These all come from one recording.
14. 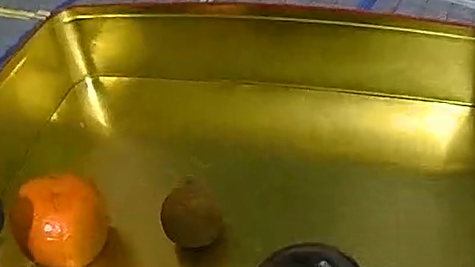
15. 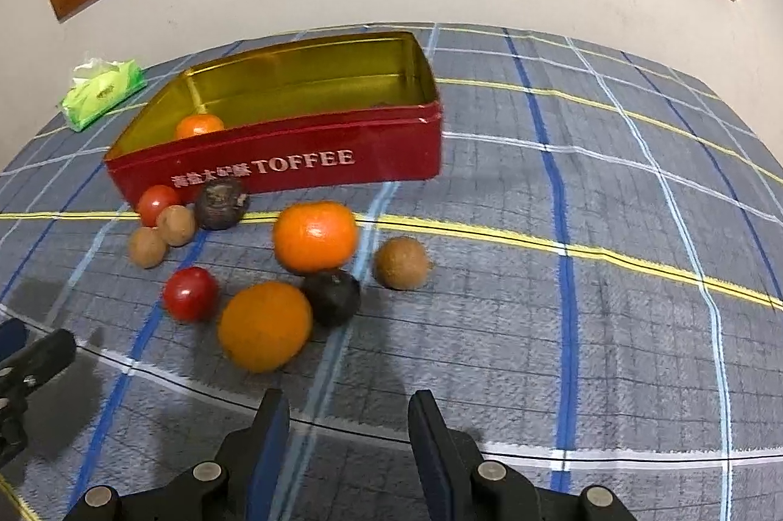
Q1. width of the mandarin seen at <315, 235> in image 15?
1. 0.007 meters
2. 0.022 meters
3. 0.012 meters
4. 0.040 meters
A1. 4

